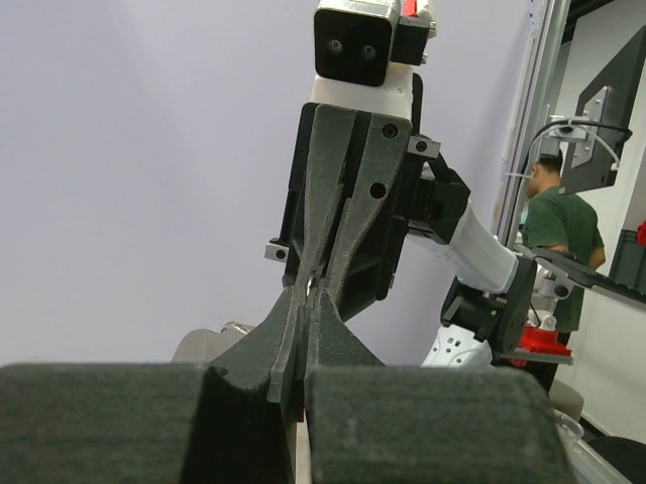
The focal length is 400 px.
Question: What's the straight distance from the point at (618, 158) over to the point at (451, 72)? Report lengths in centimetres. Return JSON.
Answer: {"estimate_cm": 30.4}

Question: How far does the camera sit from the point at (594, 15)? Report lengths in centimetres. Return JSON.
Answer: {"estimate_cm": 303.2}

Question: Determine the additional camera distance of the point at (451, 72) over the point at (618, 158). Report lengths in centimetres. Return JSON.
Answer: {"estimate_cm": 17.2}

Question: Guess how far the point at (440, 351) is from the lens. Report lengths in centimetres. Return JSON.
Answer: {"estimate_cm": 49.7}

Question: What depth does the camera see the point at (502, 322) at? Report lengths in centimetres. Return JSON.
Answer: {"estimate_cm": 48.8}

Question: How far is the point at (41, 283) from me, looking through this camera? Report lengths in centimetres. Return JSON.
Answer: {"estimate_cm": 65.9}

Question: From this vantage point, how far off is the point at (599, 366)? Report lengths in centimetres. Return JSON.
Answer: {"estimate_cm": 238.9}

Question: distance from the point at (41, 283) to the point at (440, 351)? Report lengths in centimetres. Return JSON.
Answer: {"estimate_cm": 64.8}

